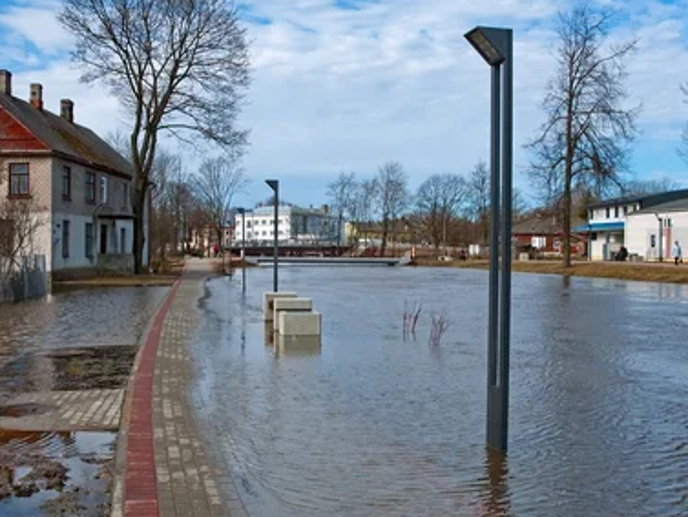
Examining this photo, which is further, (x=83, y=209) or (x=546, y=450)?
(x=83, y=209)

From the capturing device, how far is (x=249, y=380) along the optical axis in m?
10.3

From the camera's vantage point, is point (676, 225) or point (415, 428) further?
point (676, 225)

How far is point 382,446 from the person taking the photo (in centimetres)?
710

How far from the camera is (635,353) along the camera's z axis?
13758 millimetres

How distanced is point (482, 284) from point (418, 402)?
3016 centimetres

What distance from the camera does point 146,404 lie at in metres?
8.34

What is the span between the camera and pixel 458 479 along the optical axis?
20.2 ft

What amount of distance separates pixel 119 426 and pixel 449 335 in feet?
31.0

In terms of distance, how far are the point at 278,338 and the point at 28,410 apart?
20.8 ft

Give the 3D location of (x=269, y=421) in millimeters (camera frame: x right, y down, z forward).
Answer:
(-753, 1631, 8026)

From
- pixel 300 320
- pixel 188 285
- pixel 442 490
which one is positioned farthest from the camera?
pixel 188 285

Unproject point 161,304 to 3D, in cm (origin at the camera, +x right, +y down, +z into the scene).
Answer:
(-525, 131, 2296)

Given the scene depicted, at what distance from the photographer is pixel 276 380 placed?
34.0 ft

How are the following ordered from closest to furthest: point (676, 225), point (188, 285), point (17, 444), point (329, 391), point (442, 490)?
point (442, 490) → point (17, 444) → point (329, 391) → point (188, 285) → point (676, 225)

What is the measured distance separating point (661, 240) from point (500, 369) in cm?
6060

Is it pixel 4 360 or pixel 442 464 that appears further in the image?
pixel 4 360

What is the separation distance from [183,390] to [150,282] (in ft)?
91.1

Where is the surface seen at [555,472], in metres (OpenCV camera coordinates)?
(1.68, 1.70, 6.42)

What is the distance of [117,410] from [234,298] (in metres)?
17.5

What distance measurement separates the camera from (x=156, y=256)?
6066cm

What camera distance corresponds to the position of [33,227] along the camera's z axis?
28.0 metres

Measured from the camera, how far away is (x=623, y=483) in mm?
6166
